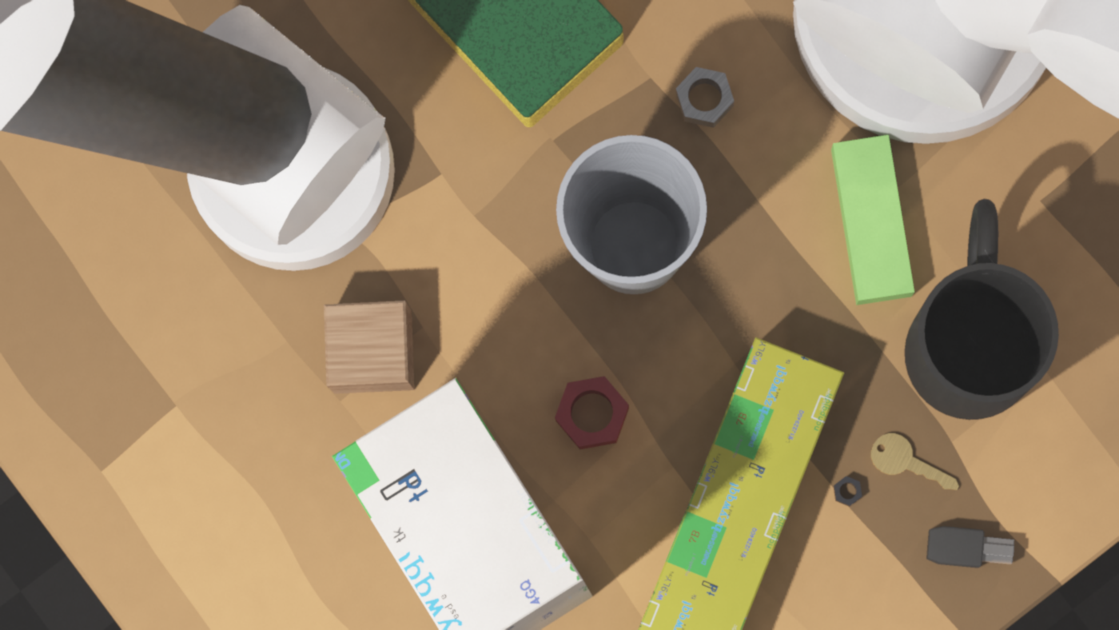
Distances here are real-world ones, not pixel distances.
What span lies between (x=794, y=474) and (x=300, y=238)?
267 millimetres

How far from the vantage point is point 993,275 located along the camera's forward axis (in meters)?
1.487

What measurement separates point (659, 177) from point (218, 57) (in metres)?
0.313

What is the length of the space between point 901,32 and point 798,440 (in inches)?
8.72

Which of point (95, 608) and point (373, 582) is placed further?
point (95, 608)

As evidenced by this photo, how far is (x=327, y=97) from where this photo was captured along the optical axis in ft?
4.672

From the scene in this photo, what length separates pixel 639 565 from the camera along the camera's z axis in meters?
1.544

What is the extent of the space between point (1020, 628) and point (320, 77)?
1.000m

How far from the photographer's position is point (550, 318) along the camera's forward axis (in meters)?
1.561

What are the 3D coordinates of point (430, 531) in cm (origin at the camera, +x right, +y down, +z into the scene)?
(-5.6, 9.4, 136.5)

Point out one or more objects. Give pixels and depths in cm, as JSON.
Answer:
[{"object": "cup", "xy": [631, 212], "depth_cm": 156.2}, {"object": "key", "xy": [904, 460], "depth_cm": 154.3}]

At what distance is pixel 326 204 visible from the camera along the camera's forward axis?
4.830 ft

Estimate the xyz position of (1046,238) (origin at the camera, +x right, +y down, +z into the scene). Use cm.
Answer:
(24.2, -3.8, 155.8)

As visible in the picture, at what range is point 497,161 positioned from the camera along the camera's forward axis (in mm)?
1572

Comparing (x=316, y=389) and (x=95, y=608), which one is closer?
(x=316, y=389)

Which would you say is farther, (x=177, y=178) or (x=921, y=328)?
(x=177, y=178)

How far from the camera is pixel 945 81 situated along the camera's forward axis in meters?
1.432

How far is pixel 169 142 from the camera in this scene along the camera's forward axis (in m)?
1.215
